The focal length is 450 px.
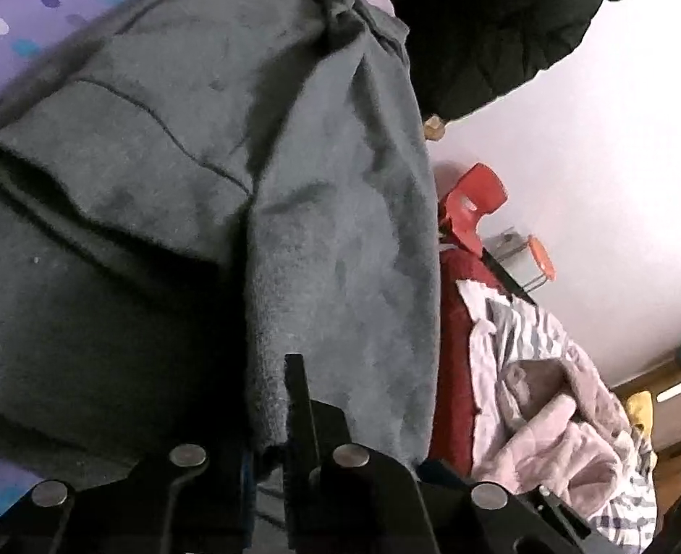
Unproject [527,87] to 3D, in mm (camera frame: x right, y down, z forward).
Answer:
(844, -794, 1702)

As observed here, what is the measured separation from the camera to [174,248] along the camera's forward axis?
13.6 cm

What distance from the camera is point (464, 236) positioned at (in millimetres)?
1941

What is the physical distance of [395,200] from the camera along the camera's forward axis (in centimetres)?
28.5

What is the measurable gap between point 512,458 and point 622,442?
1.543 ft

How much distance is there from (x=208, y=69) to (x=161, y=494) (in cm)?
19.9

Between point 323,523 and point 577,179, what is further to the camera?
point 577,179

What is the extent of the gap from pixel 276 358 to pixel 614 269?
2714mm

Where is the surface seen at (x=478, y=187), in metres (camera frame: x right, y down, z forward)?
(0.649, -0.405, 1.988)

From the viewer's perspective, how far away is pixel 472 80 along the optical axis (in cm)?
95.1

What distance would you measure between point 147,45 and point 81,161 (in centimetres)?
8.4

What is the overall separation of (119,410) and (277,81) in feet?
0.677

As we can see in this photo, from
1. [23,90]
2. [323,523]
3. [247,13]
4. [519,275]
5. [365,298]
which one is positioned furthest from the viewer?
[519,275]

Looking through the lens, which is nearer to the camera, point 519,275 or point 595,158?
point 595,158

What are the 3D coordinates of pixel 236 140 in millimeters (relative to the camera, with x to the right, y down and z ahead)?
(-45, -60, 187)

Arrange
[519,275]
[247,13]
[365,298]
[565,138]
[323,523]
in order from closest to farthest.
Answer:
[323,523] < [365,298] < [247,13] < [565,138] < [519,275]

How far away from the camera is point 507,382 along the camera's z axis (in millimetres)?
1057

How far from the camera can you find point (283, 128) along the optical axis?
214mm

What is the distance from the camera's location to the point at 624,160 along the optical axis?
1814 mm

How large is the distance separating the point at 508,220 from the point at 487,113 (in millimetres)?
610

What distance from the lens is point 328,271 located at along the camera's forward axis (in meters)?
0.194

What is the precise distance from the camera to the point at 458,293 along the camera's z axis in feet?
3.831

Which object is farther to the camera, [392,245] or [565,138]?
[565,138]
